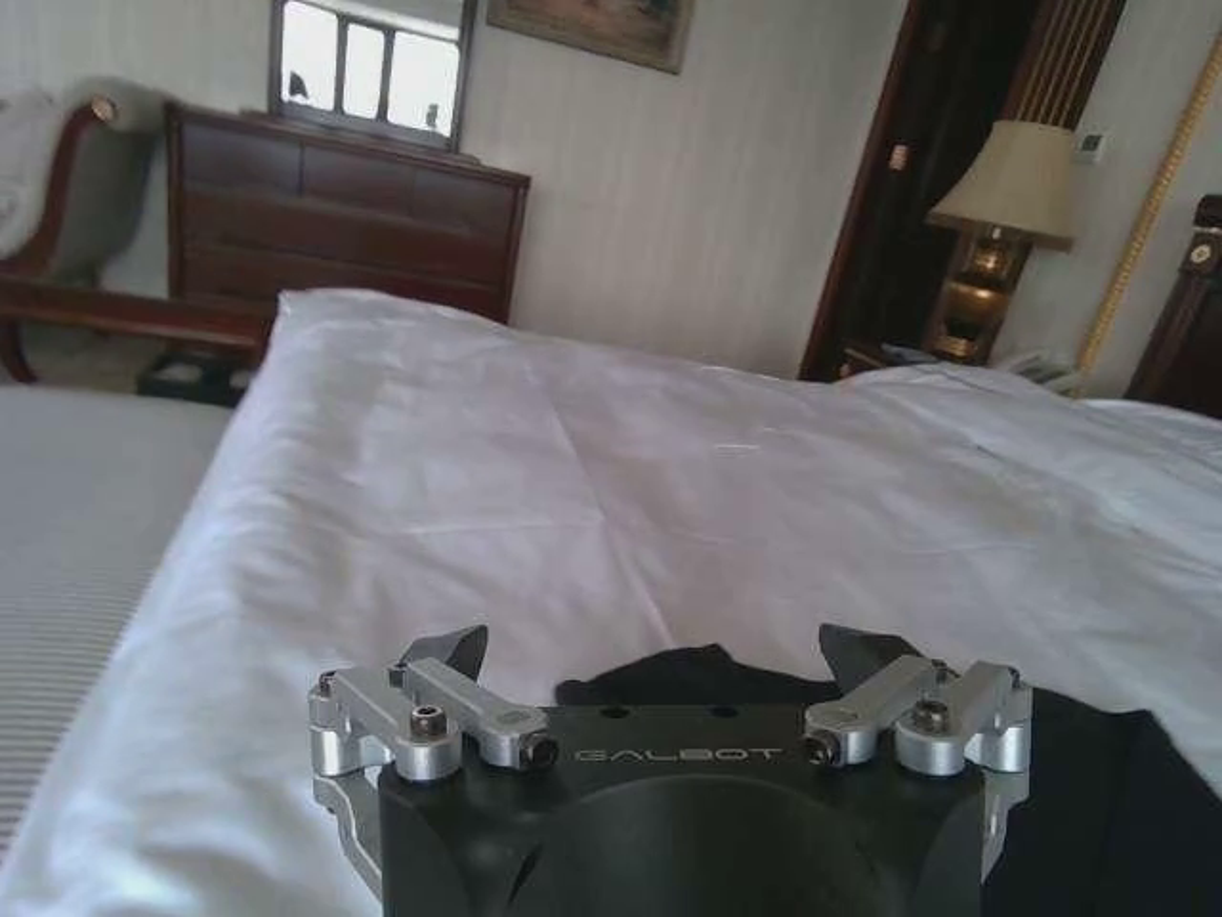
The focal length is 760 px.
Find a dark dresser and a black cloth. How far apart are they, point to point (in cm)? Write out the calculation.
Dark dresser: at (281, 205), depth: about 251.9 cm
Black cloth: at (1117, 830), depth: about 43.9 cm
Gap in the image plane: about 179.5 cm
Depth gap = 251.9 - 43.9 = 208.0 cm
Straight-line distance = sqrt(gap in the image plane^2 + depth gap^2) = sqrt(179.5^2 + 208.0^2) = 274.7 cm
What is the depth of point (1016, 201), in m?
2.191
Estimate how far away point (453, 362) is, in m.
1.049
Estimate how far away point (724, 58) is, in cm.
317.3
